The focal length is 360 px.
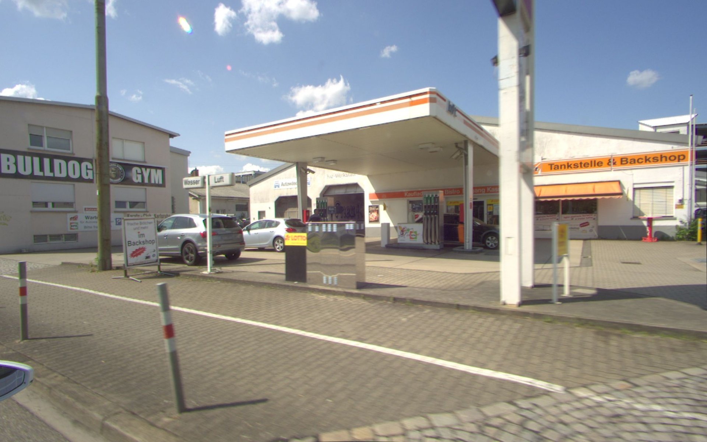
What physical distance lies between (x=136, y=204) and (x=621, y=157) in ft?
93.1

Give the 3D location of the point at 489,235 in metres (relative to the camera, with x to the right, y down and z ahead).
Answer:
(5.85, 0.31, 15.66)

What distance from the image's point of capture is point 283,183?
1172 inches

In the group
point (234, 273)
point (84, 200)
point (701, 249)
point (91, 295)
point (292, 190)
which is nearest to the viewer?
point (91, 295)

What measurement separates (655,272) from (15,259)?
74.5 feet

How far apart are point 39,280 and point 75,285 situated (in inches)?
69.9

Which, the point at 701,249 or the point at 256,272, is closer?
the point at 256,272

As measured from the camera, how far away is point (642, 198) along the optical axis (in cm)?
1745

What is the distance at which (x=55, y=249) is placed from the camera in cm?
1970

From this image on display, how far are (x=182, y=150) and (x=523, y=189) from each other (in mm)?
37528

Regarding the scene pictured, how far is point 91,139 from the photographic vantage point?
21609 mm

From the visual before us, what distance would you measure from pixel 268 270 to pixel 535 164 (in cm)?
714

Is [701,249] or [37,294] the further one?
[701,249]

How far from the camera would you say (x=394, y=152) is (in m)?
16.4

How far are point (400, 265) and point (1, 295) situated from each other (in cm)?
945

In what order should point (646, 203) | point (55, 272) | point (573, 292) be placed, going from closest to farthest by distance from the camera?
point (573, 292)
point (55, 272)
point (646, 203)

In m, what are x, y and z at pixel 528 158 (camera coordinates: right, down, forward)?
(2.85, -1.08, 5.90)

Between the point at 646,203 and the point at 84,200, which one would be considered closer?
the point at 646,203

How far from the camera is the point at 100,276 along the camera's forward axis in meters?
9.67

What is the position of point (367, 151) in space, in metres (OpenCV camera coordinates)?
(0.60, -3.28, 16.17)

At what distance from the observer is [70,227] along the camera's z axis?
2075 cm

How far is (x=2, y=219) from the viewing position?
18.4 meters

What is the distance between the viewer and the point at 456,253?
14.3 metres
